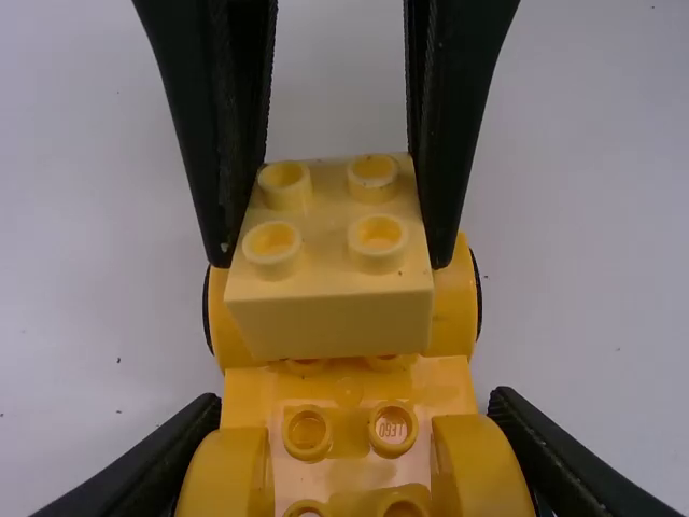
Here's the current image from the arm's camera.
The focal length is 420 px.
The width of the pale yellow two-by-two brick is 3 cm.
